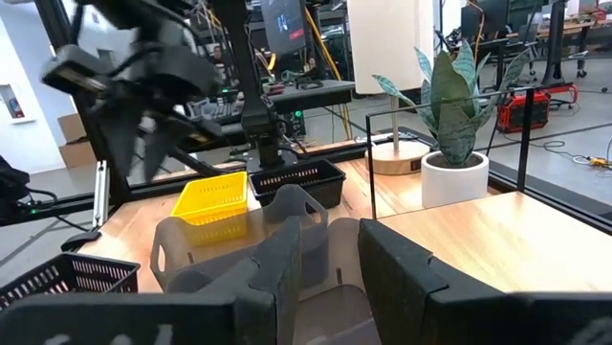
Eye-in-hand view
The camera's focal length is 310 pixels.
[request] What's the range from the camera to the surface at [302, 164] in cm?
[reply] About 60.5 centimetres.
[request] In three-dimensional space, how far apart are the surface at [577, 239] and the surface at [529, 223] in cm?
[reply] About 4.2 centimetres.
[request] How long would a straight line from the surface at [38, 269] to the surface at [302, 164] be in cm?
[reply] About 42.8 centimetres.
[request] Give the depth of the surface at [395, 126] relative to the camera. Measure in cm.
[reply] About 67.7 centimetres.
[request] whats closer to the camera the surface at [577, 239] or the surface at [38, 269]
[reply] The surface at [577, 239].
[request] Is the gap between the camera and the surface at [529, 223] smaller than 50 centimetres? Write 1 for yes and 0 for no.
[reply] 1
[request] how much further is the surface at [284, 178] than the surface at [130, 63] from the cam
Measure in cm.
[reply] About 28.2 centimetres.
